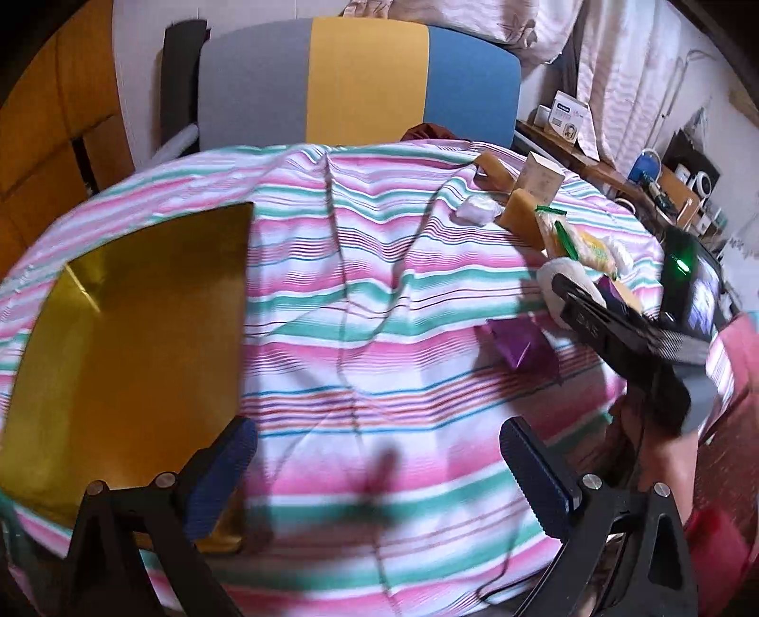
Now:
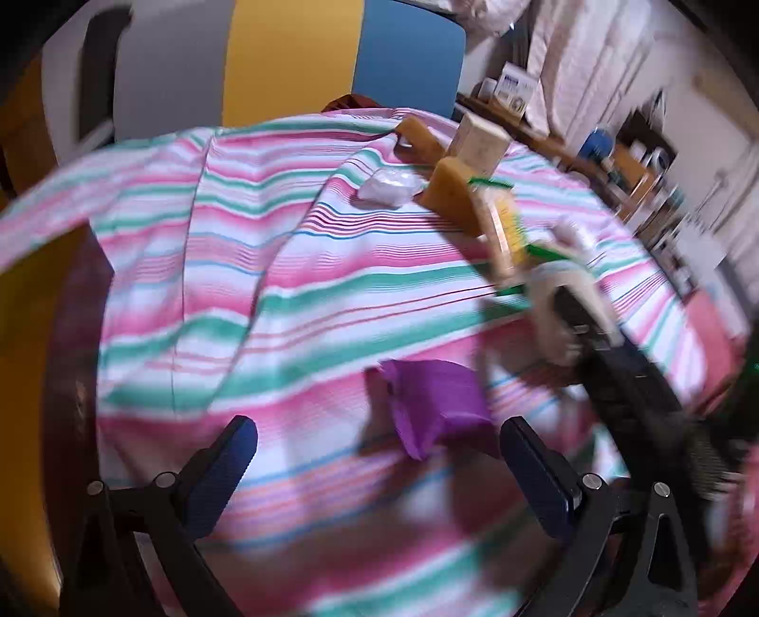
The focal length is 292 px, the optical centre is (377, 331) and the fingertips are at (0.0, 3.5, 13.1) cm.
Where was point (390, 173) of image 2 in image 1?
[479, 199]
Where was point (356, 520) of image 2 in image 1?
[473, 418]
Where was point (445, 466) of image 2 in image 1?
[529, 389]
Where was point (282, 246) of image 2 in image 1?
[412, 244]
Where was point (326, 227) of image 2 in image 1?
[439, 234]
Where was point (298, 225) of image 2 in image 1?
[419, 231]
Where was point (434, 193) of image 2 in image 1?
[509, 216]
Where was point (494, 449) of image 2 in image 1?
[560, 381]
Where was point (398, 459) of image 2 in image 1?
[500, 380]
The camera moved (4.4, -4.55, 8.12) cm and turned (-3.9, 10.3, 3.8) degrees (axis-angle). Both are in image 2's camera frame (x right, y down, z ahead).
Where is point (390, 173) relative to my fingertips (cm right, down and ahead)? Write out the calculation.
Same point in image 1: (479, 199)
Lens distortion: too large to triangulate
Depth ~ 23.1 cm
Right of the camera ~ 1.1 cm
Down from the camera ~ -13.9 cm
From the fingertips = (right, down, depth) - fingertips = (1.1, -13.9, 23.1) - (0.0, 3.5, 13.1) = (1.1, -17.4, 10.0) cm
Would closing now pinch that exact spot? no
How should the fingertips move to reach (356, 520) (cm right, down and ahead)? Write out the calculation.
Same point in image 1: (473, 418)
Lens distortion: too large to triangulate
Depth ~ 11.8 cm
Right of the camera ~ -1.0 cm
Down from the camera ~ 9.0 cm
From the fingertips = (right, down, depth) - fingertips = (-1.0, 9.0, 11.8) - (0.0, 3.5, 13.1) = (-1.0, 5.5, -1.3) cm
Would closing now pinch that exact spot? no
